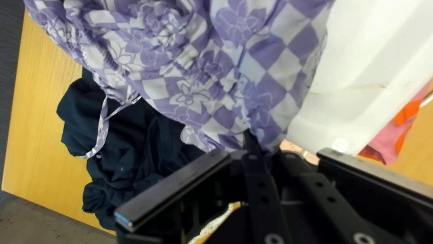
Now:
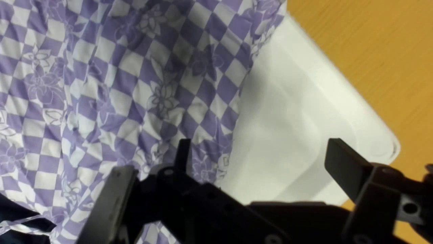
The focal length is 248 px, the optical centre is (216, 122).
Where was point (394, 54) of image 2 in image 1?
out of view
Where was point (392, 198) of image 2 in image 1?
on the gripper
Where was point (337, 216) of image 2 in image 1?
on the gripper
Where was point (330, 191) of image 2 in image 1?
out of view
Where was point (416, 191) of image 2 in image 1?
on the gripper
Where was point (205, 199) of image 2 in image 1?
on the gripper
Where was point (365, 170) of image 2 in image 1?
on the gripper
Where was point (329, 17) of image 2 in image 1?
out of view
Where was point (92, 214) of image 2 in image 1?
on the gripper
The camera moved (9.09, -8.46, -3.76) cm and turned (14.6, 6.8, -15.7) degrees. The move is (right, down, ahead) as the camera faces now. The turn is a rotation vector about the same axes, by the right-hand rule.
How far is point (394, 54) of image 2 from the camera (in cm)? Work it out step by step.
In image 1: out of view, so can't triangulate
Estimated depth ≈ 21.6 cm
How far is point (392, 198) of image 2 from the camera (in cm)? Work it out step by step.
In image 1: it moves with the camera, so can't triangulate
Estimated depth ≈ 9.0 cm
